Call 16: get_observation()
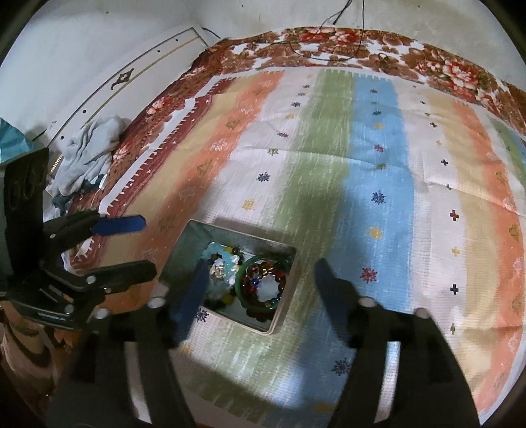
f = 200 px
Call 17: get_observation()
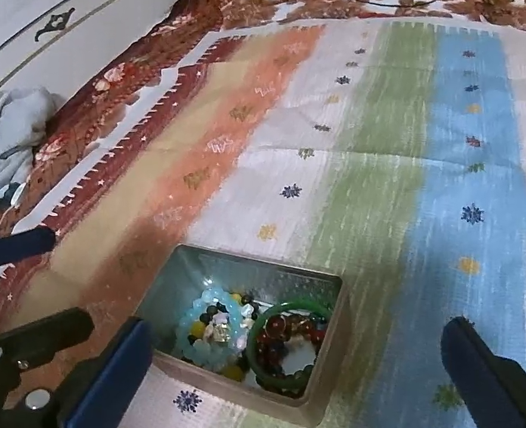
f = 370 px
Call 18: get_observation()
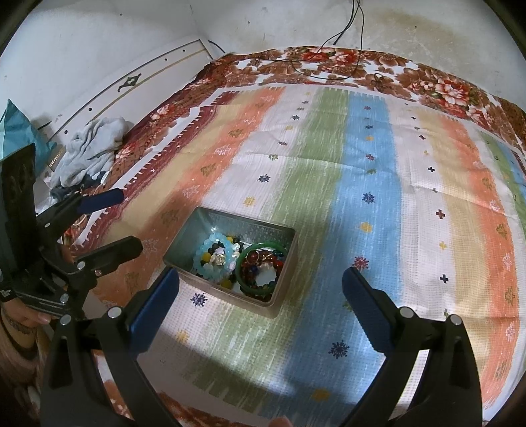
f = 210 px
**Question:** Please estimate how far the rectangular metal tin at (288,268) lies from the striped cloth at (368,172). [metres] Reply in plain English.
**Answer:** Straight line: 0.251 m.

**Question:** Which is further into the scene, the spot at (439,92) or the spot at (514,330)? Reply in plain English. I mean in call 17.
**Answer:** The farther one is the spot at (439,92).

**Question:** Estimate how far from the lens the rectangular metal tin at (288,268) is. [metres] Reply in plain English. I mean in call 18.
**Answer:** Depth: 0.207 m.

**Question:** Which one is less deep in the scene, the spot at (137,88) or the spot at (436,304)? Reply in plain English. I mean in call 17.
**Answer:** The spot at (436,304).

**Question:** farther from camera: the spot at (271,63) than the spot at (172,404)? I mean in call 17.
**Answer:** yes

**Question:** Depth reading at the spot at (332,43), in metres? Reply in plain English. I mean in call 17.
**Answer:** It's about 0.612 m away.

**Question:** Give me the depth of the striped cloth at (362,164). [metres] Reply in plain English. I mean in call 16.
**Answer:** Looks like 0.300 m.

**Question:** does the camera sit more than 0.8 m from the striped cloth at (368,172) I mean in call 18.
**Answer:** no

